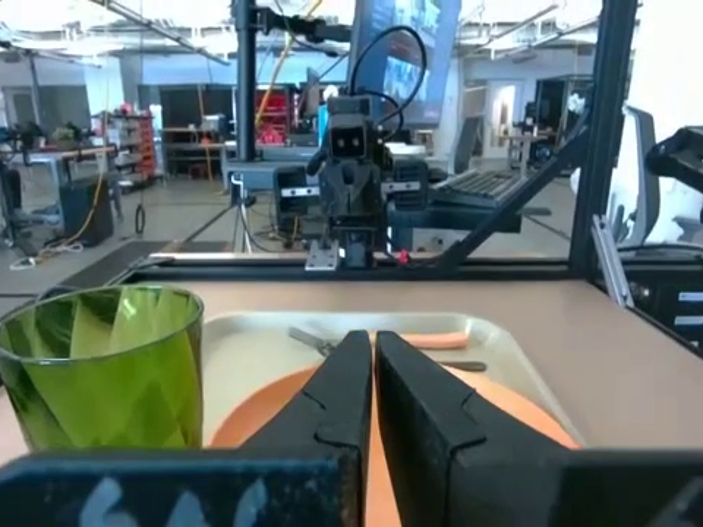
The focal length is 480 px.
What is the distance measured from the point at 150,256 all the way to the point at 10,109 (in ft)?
18.169

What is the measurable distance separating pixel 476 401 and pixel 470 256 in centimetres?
95.0

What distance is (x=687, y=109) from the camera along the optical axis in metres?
2.971

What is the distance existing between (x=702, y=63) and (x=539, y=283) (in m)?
2.920

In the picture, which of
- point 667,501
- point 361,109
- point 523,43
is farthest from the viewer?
point 523,43

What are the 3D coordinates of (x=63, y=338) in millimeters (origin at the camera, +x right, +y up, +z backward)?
(-157, -41, -249)

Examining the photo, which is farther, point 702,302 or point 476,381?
point 702,302

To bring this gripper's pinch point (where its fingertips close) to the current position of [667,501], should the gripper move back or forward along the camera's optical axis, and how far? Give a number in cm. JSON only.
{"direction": "back", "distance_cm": 7.3}

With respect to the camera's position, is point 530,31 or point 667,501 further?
point 530,31

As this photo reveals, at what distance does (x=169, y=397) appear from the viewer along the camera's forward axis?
0.221 metres

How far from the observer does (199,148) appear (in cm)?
575.7

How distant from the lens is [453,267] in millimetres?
903

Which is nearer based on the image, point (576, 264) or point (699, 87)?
point (576, 264)

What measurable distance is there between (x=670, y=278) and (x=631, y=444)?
22.74 inches

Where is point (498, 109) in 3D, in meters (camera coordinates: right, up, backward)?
(1.629, 1.719, -5.358)

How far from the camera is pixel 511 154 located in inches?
210.66

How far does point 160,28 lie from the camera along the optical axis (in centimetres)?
532.7

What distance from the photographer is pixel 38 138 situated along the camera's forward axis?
483.9 cm

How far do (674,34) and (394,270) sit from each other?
124.12 inches

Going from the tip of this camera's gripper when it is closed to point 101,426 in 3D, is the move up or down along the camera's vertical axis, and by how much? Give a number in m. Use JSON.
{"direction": "down", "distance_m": 0.051}

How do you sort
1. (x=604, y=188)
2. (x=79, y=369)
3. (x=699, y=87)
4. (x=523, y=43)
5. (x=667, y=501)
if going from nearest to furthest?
(x=667, y=501)
(x=79, y=369)
(x=604, y=188)
(x=699, y=87)
(x=523, y=43)

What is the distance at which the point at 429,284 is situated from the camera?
86.1 cm

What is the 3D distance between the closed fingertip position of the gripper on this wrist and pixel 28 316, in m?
0.212

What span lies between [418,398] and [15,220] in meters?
5.484

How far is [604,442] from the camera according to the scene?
434mm

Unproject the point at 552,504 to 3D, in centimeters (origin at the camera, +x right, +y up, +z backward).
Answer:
(1.6, -1.9, -3.7)

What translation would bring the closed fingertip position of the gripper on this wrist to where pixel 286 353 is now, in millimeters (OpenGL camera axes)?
(-87, -92, -480)
